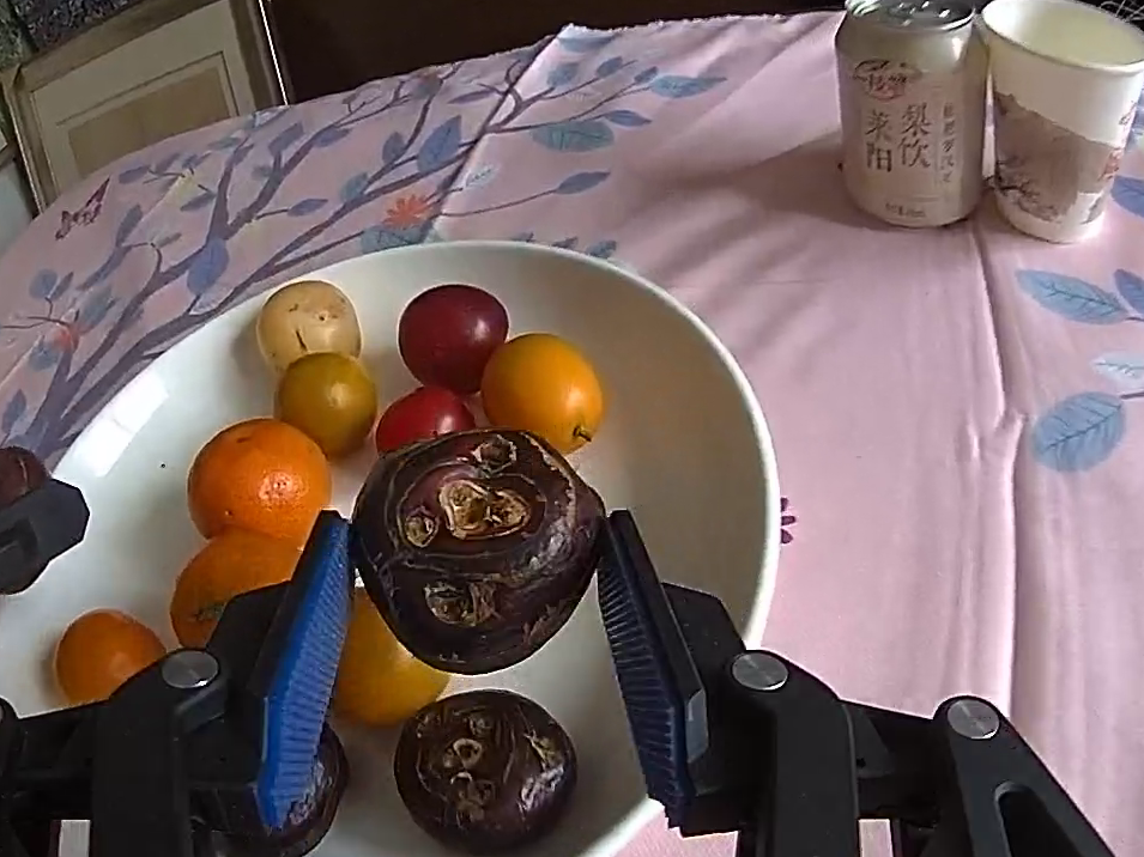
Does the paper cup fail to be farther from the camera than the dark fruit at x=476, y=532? no
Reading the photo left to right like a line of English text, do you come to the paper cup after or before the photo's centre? after
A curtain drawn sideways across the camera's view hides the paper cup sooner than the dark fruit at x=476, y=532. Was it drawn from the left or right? right
